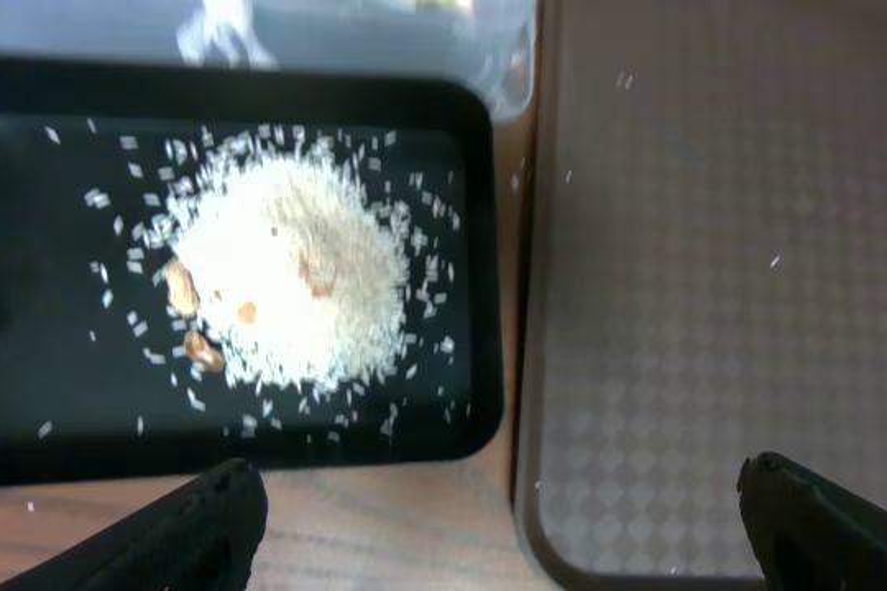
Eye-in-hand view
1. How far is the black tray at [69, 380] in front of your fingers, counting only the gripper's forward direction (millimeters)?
135 mm
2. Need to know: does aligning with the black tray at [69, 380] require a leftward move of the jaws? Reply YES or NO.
YES
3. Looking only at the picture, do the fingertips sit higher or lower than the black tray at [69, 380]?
lower
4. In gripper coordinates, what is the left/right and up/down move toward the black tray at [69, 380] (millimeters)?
201 mm to the left, 73 mm down
